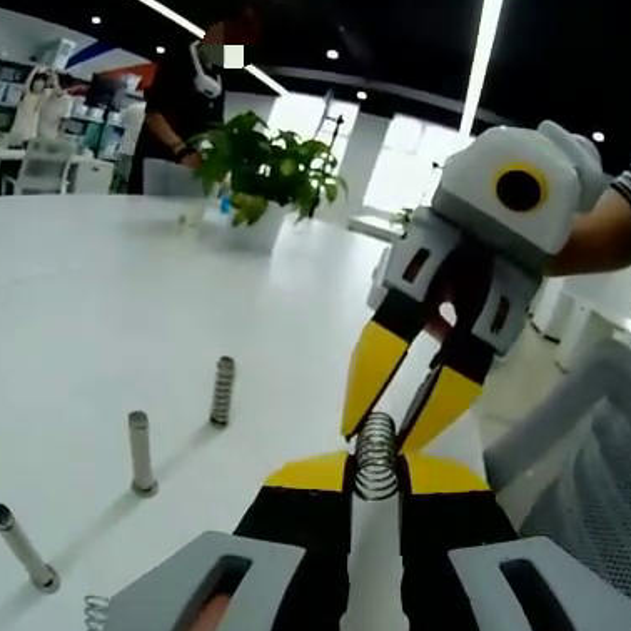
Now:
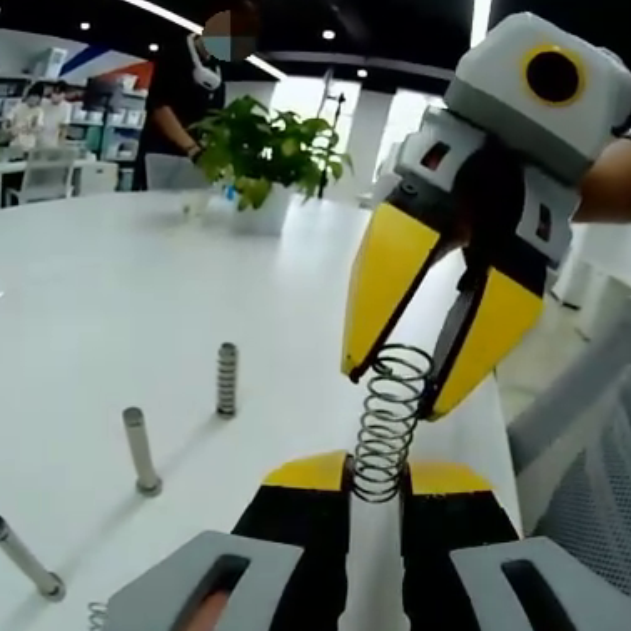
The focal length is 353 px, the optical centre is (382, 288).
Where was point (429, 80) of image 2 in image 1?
[426, 107]
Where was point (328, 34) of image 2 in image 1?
[331, 53]
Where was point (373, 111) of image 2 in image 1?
[369, 134]
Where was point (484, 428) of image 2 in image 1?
[465, 451]
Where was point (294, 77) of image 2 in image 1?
[295, 94]
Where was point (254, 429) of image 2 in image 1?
[248, 439]
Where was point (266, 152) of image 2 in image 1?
[264, 169]
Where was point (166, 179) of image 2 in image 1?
[162, 186]
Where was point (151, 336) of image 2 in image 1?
[146, 342]
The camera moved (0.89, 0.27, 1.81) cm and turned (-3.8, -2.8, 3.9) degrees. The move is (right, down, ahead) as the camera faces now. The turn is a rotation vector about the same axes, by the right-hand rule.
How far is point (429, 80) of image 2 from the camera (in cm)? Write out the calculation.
Same point in image 1: (426, 107)
Lens distortion: too large to triangulate
Depth: about 442.9 cm
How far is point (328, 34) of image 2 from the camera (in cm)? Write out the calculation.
Same point in image 1: (331, 53)
Lens distortion: too large to triangulate
Depth: about 377.6 cm
